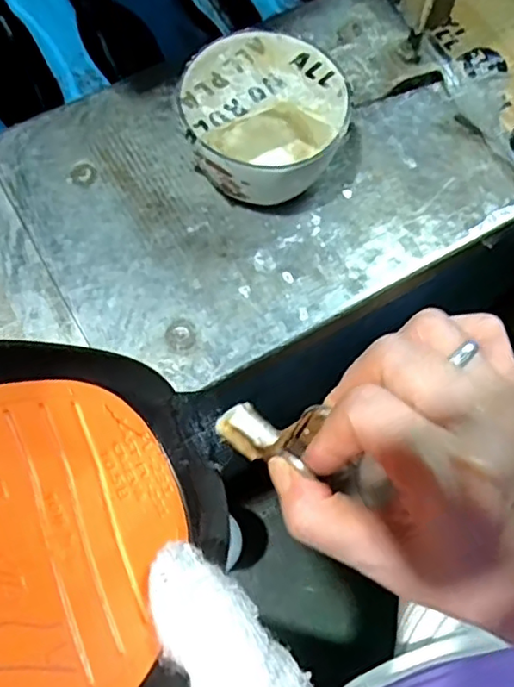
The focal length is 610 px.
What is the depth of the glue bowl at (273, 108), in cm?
41.1
